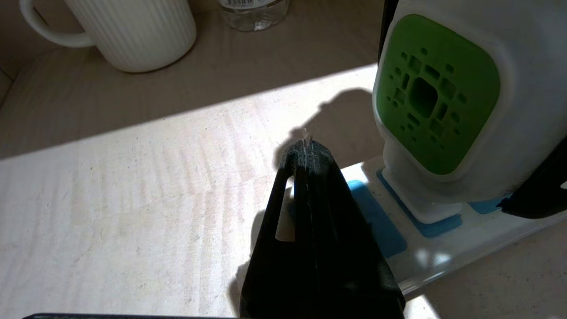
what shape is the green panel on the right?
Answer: Squarish with rounded corners
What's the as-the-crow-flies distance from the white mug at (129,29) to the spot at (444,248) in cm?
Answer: 27.5 cm.
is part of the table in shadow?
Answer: Yes, part of the table is in shadow.
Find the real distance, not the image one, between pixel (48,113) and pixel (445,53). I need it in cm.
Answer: 31.0 cm.
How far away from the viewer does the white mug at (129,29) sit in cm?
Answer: 24.8 cm.
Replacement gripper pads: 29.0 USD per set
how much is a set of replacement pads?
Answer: A set of replacement gripper pads costs 29.0 USD.
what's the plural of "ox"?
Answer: Oxen
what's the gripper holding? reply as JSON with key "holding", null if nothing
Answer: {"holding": null}
